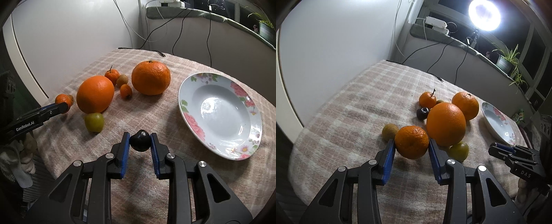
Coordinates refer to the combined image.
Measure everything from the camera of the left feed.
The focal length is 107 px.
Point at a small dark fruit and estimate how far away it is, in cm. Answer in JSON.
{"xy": [140, 140], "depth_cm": 10.9}
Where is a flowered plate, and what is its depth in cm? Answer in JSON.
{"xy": [220, 115], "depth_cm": 14.6}
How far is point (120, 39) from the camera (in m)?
0.445
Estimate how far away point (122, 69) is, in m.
0.283
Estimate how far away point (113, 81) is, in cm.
23.3
